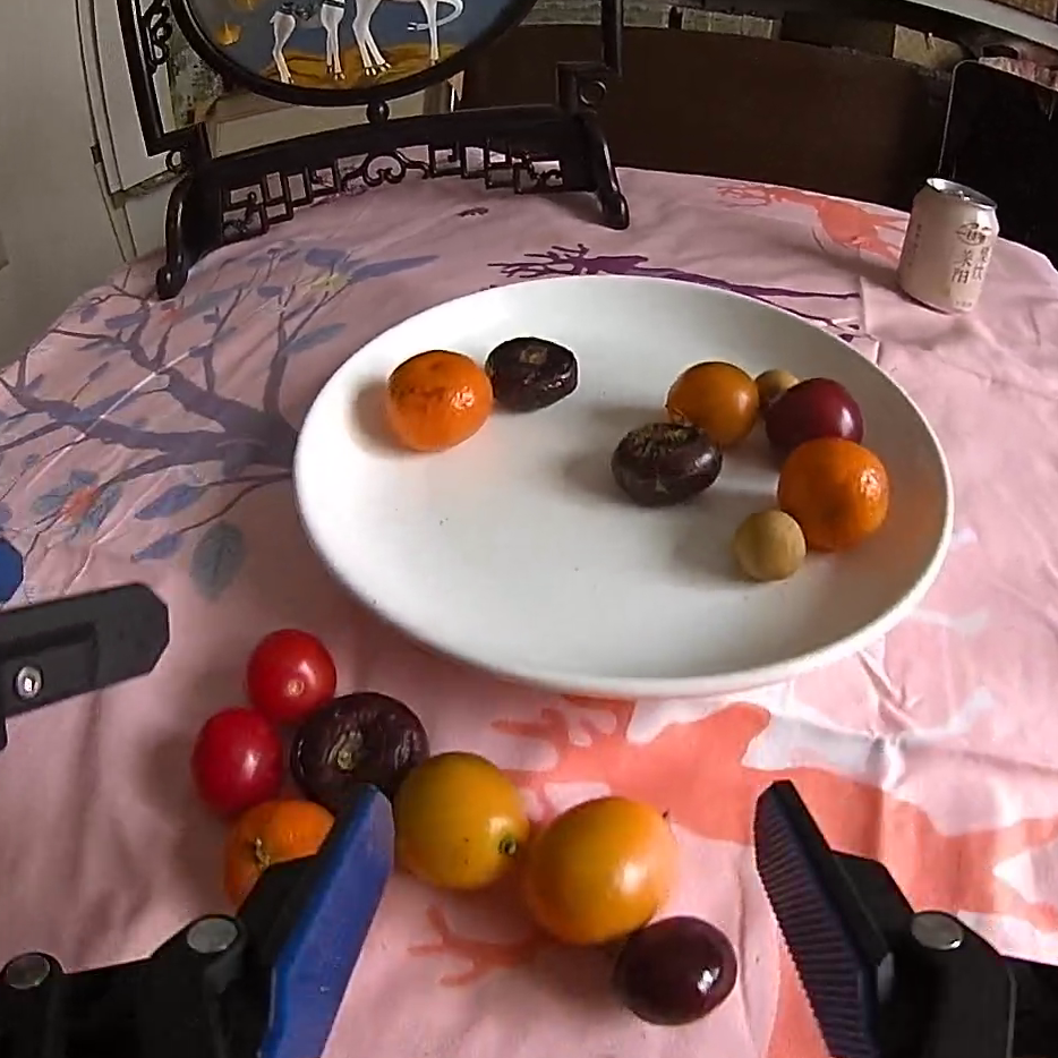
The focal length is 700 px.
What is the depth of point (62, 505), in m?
0.28
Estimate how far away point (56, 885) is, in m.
0.17
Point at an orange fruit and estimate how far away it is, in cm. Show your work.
Location: (710, 403)
Edges: (677, 378), (755, 423)
Apparent span = sqrt((755 - 677)^2 + (423 - 378)^2) = 90 px
Actual span: about 3.6 cm
Distance = focal length * actual span / apparent span = 700 * 3.6 / 90 = 28.0 cm
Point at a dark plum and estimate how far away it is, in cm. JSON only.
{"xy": [676, 970], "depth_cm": 14.3}
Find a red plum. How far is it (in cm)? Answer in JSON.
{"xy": [812, 415], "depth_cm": 25.4}
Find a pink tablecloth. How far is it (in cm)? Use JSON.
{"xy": [1042, 673], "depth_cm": 21.6}
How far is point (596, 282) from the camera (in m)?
0.34
